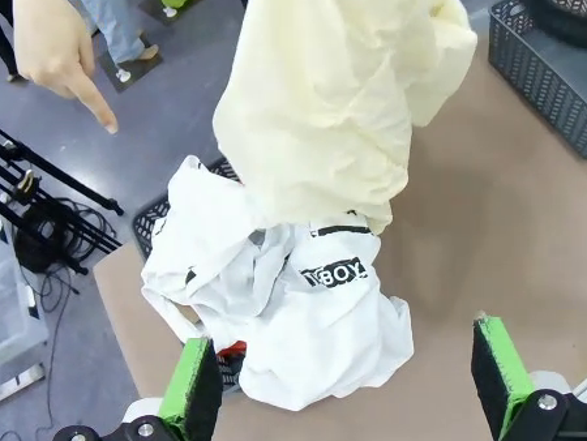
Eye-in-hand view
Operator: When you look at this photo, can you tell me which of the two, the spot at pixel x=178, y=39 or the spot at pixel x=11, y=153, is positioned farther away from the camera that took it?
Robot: the spot at pixel x=178, y=39
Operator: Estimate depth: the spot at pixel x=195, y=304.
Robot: 0.54 metres
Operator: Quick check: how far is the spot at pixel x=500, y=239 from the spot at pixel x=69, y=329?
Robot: 1.70 metres
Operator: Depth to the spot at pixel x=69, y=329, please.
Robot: 1.76 metres
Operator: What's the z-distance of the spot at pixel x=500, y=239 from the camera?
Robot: 0.67 metres
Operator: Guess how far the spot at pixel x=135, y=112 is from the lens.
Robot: 2.14 metres
